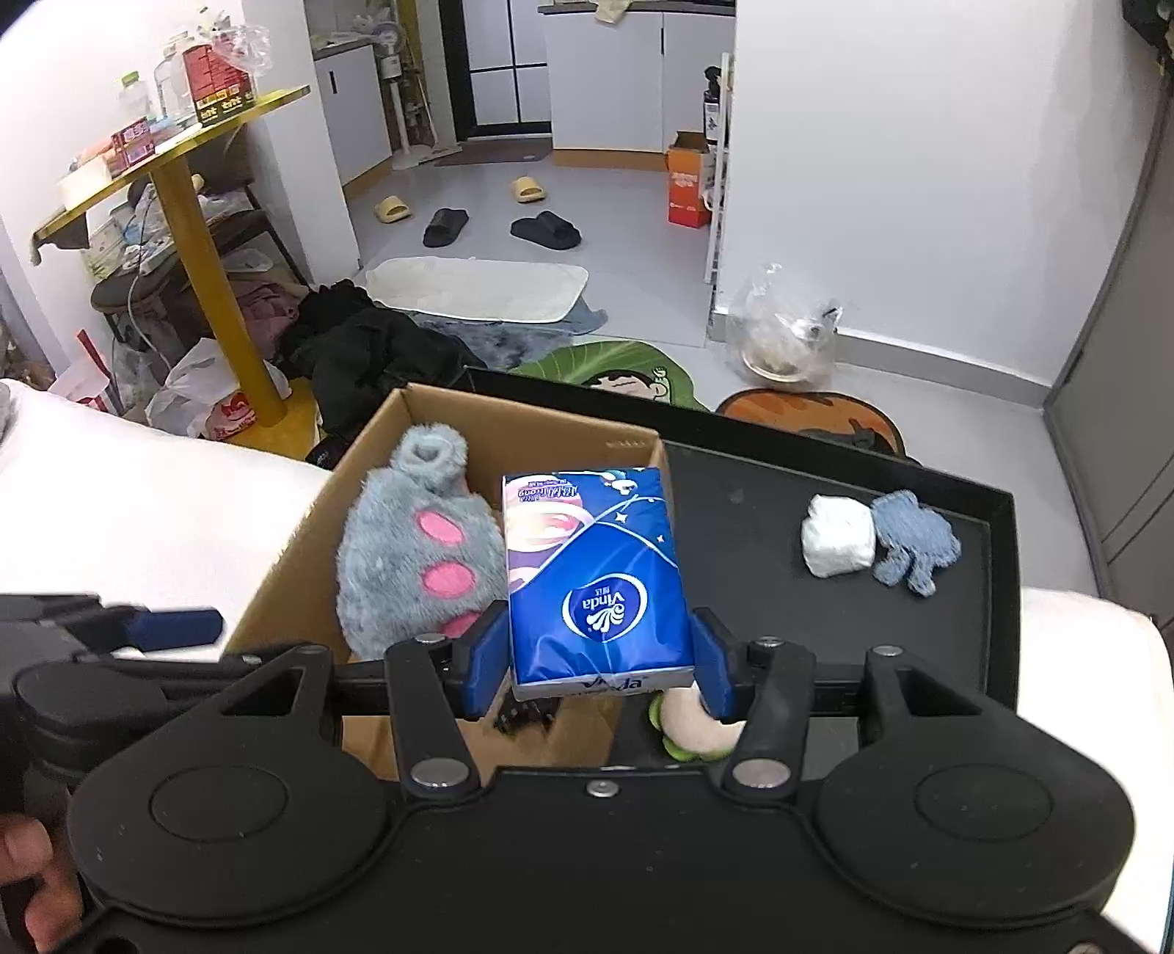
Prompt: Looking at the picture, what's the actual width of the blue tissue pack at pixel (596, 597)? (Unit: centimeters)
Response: Approximately 4.4 cm.

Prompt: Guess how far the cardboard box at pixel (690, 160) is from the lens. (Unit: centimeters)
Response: 148.2 cm from the camera.

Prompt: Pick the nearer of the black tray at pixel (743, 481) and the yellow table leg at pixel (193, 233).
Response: The black tray, it seems.

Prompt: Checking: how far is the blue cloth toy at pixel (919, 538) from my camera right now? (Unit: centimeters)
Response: Around 30.1 cm.

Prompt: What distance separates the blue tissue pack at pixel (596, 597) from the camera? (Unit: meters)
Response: The camera is 0.136 m from the blue tissue pack at pixel (596, 597).

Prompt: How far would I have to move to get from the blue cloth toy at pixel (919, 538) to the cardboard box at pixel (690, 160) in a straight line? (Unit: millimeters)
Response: Around 1583 mm.

